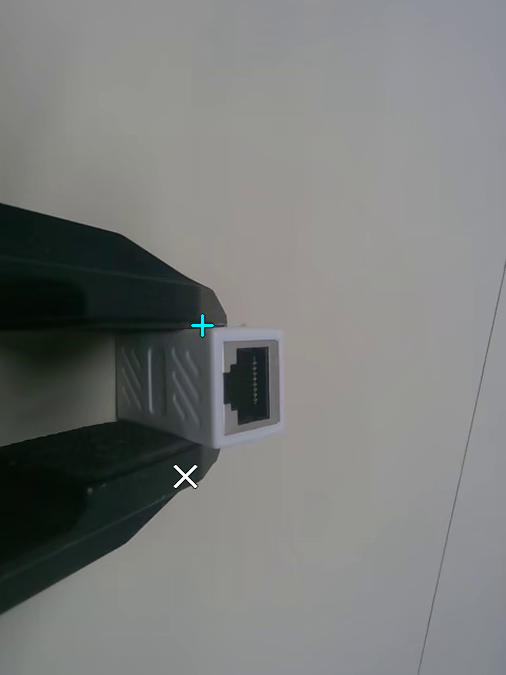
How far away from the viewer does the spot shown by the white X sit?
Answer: 7.3 cm.
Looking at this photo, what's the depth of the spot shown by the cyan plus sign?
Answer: 7.8 cm.
